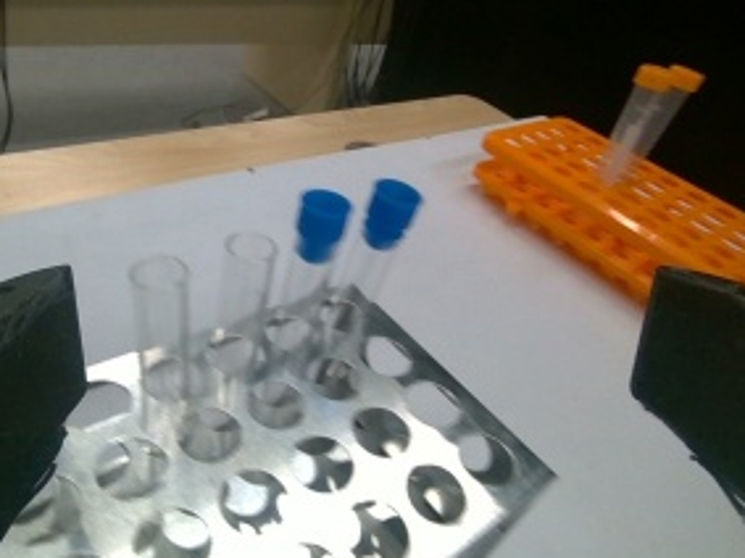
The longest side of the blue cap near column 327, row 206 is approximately 21 mm.
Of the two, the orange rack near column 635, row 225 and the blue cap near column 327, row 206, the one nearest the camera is the blue cap.
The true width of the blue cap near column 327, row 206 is 13 mm.
